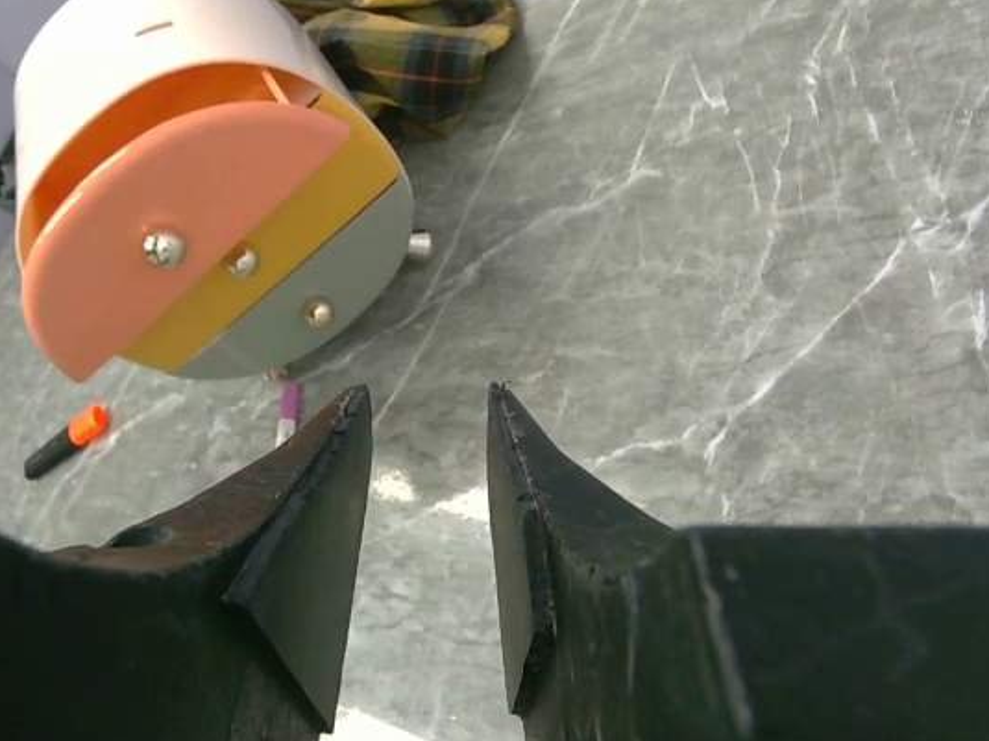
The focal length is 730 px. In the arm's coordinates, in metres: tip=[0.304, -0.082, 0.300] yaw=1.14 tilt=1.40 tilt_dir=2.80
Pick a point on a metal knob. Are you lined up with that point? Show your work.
Metal knob: pixel (165, 248)
Where the gripper would land if it went straight down: (719, 589)
Offset right in the picture ≈ -0.204 m
Offset up in the picture ≈ 0.149 m
Picture right, in the arm's axes = (cos(yaw), sin(yaw)) = (cos(1.14), sin(1.14)) = (0.418, 0.909)
Picture up, in the arm's axes = (-sin(yaw), cos(yaw)) = (-0.909, 0.418)
Move = offset right × picture right + offset up × picture up = -0.204 × (0.418, 0.909) + 0.149 × (-0.909, 0.418) = (-0.221, -0.123) m
New position = tip + move = (0.304, -0.082) + (-0.221, -0.123) = (0.083, -0.205) m
Length of the move = √((-0.221)² + (-0.123)²) = 0.253 m
Lined up (within 0.02 m)? 0.253 ≥ 0.02, so no
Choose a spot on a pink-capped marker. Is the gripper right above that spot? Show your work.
Pink-capped marker: pixel (293, 390)
Where the gripper would land if it went straight down: (719, 589)
Offset right in the picture ≈ -0.298 m
Offset up in the picture ≈ 0.167 m
Picture right, in the arm's axes = (cos(yaw), sin(yaw)) = (cos(1.14), sin(1.14)) = (0.418, 0.909)
Picture up, in the arm's axes = (-sin(yaw), cos(yaw)) = (-0.909, 0.418)
Move = offset right × picture right + offset up × picture up = -0.298 × (0.418, 0.909) + 0.167 × (-0.909, 0.418) = (-0.276, -0.201) m
New position = tip + move = (0.304, -0.082) + (-0.276, -0.201) = (0.028, -0.283) m
Length of the move = √((-0.276)² + (-0.201)²) = 0.341 m
Lined up (within 0.02 m)? 0.341 ≥ 0.02, so no
